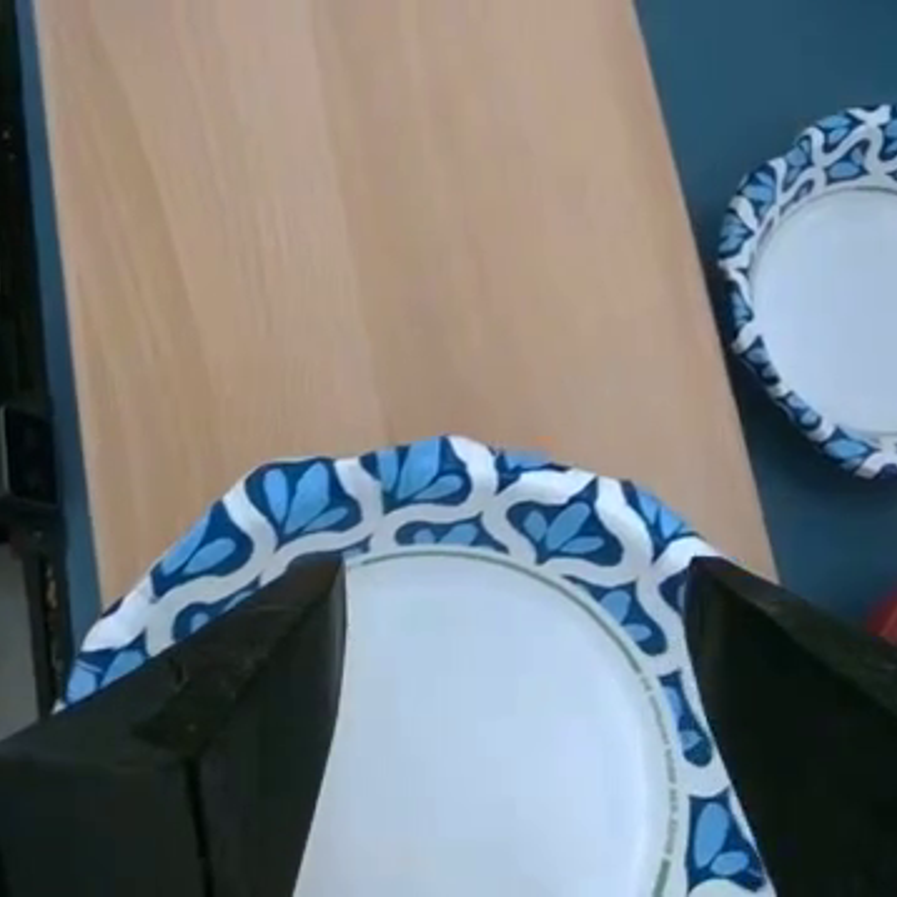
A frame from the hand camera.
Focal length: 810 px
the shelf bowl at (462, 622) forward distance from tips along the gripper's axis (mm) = 93
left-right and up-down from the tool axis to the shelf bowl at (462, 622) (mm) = left by 8, down by 65
